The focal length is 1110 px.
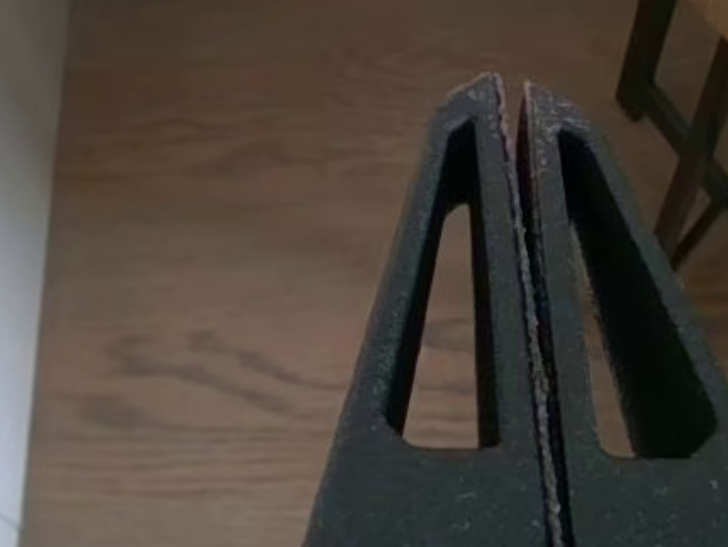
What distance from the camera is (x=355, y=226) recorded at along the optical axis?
0.892m

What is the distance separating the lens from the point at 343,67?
0.954 m

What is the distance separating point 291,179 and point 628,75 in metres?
0.293

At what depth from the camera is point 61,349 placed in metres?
0.852

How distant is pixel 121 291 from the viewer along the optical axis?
0.872 metres

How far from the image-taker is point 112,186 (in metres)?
0.910

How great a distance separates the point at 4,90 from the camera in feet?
2.661

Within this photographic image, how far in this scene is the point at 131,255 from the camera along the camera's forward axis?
0.885 meters

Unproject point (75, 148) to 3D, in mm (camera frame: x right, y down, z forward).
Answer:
(-236, -104, 925)

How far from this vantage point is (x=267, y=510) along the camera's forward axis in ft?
2.623

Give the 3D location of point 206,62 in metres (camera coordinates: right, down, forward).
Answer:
(-0.136, -0.183, 0.960)

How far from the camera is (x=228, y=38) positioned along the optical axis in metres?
0.969

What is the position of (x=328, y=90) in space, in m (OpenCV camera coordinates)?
(-0.030, -0.156, 0.945)

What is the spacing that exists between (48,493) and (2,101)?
0.280 m
